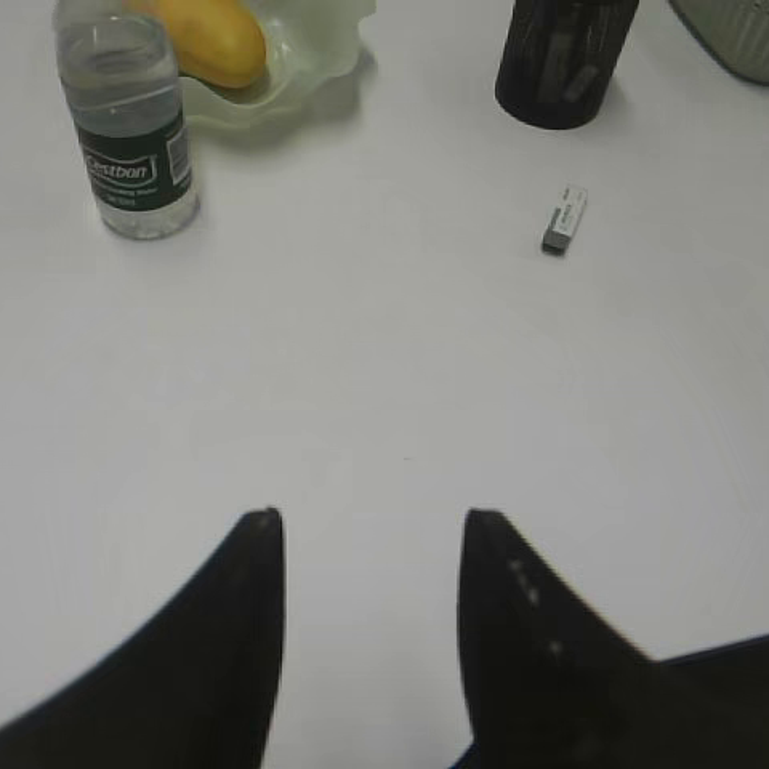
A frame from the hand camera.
Q: left or right for the bottle seen at (116,55)
A: The bottle seen at (116,55)? left.
Q: To point my fingers straight at the bottle seen at (116,55), up or down in my image?
A: Head up to aim at the bottle seen at (116,55).
